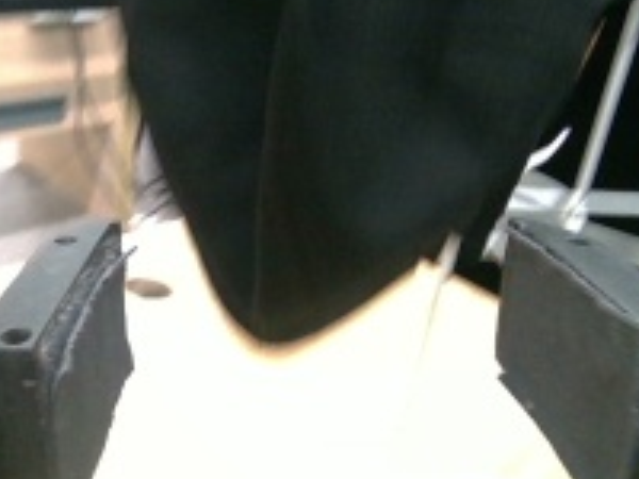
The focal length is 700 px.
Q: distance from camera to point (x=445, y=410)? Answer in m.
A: It's 0.502 m away.
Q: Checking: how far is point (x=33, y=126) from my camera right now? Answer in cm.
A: Estimated at 154.2 cm.
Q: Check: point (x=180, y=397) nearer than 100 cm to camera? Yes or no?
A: yes
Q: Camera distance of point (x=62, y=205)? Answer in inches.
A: Approximately 74.9 in.
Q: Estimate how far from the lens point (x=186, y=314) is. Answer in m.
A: 0.552 m or so.
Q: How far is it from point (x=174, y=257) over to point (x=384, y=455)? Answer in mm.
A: Somewhere around 278 mm.
